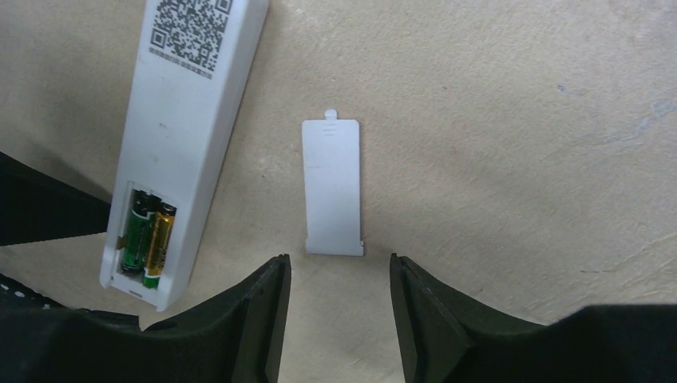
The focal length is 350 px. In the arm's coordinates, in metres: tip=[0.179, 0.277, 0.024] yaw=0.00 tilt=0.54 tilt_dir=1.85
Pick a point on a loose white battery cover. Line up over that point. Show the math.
Loose white battery cover: pixel (334, 187)
Spot straight below the gripper: (344, 247)
Offset right in the image ≈ -0.004 m
Offset up in the image ≈ 0.028 m
Image right, in the arm's axes = (cos(yaw), sin(yaw)) = (cos(0.00), sin(0.00)) = (1.000, 0.000)
Image up, in the arm's axes = (-sin(yaw), cos(yaw)) = (0.000, 1.000)
Move = offset right · image right + offset up · image up = -0.004 · (1.000, 0.000) + 0.028 · (0.000, 1.000) = (-0.004, 0.028) m
Target = tip + move = (0.179, 0.277) + (-0.004, 0.028) = (0.175, 0.305) m
Distance to move = √((-0.004)² + 0.028²) = 0.028 m
Lined up before moving (within 0.02 m)? 0.028 ≥ 0.02, so no
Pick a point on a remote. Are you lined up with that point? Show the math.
Remote: pixel (192, 112)
Spot straight below the gripper: (344, 247)
Offset right in the image ≈ -0.053 m
Offset up in the image ≈ 0.061 m
Image right, in the arm's axes = (cos(yaw), sin(yaw)) = (cos(0.00), sin(0.00)) = (1.000, 0.000)
Image up, in the arm's axes = (-sin(yaw), cos(yaw)) = (0.000, 1.000)
Move = offset right · image right + offset up · image up = -0.053 · (1.000, 0.000) + 0.061 · (0.000, 1.000) = (-0.053, 0.061) m
Target = tip + move = (0.179, 0.277) + (-0.053, 0.061) = (0.126, 0.338) m
Distance to move = √((-0.053)² + 0.061²) = 0.081 m
Lined up (within 0.02 m)? 0.081 ≥ 0.02, so no
